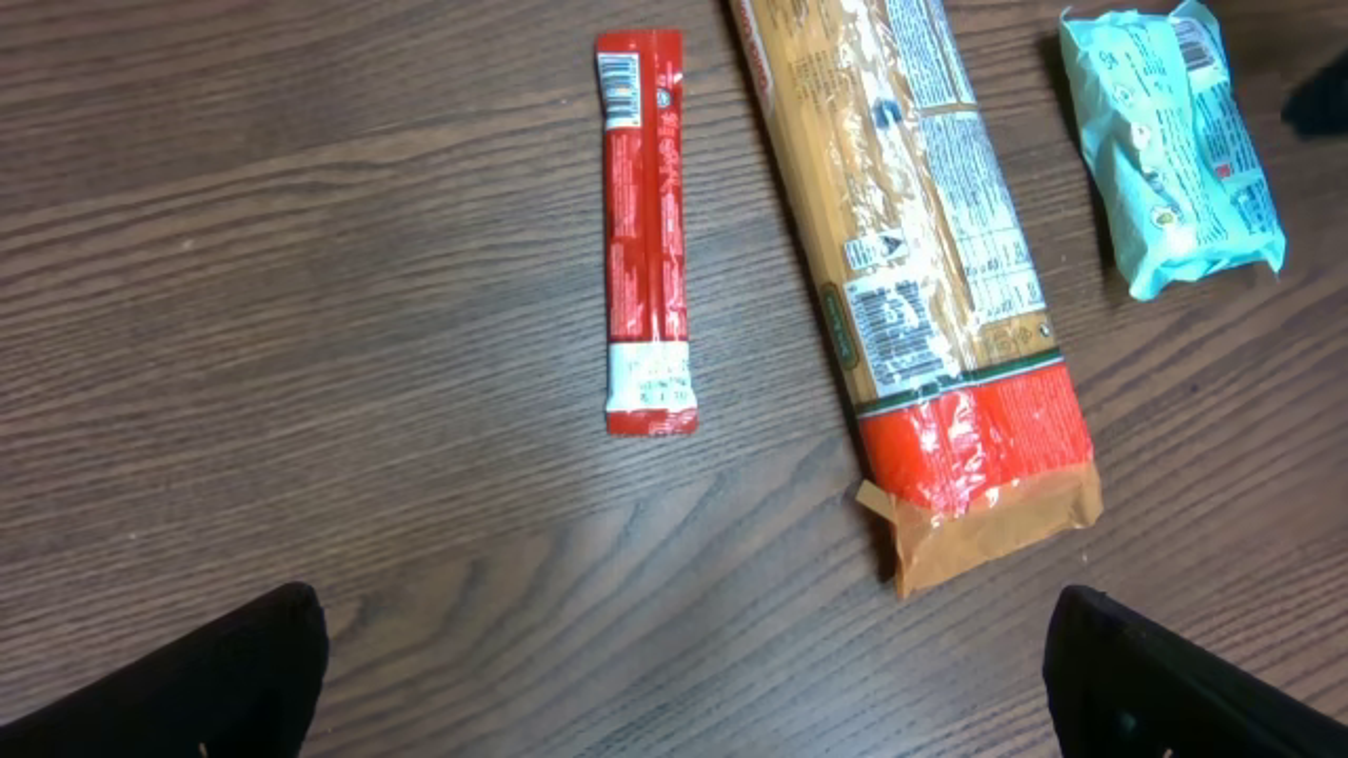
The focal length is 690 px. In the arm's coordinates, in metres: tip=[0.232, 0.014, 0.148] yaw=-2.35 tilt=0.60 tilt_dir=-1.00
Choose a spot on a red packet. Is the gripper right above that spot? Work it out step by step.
Red packet: at (653, 403)
Spot straight below the gripper: (610, 526)
Gap right in the image ≈ 0.015 m
Gap up in the image ≈ 0.044 m
Image right, in the arm's axes = (cos(yaw), sin(yaw)) = (cos(-2.35), sin(-2.35)) = (-0.703, -0.711)
Image up, in the arm's axes = (-sin(yaw), cos(yaw)) = (0.711, -0.703)
Move = gap right × image right + gap up × image up = 0.015 × (-0.703, -0.711) + 0.044 × (0.711, -0.703) = (0.021, -0.042) m
Goal = tip + move = (0.232, 0.014) + (0.021, -0.042) = (0.253, -0.028) m
Distance to move = √(0.021² + (-0.042)²) = 0.047 m
Lined up (within 0.02 m)? 0.047 ≥ 0.02, so no
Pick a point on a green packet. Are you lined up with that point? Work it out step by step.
Green packet: at (1167, 148)
Spot straight below the gripper: (610, 526)
Gap right in the image ≈ 0.218 m
Gap up in the image ≈ 0.149 m
Image right, in the arm's axes = (cos(yaw), sin(yaw)) = (cos(-2.35), sin(-2.35)) = (-0.703, -0.711)
Image up, in the arm's axes = (-sin(yaw), cos(yaw)) = (0.711, -0.703)
Move = gap right × image right + gap up × image up = 0.218 × (-0.703, -0.711) + 0.149 × (0.711, -0.703) = (-0.047, -0.260) m
Goal = tip + move = (0.232, 0.014) + (-0.047, -0.260) = (0.185, -0.246) m
Distance to move = √((-0.047)² + (-0.260)²) = 0.264 m
Lined up (within 0.02 m)? 0.264 ≥ 0.02, so no
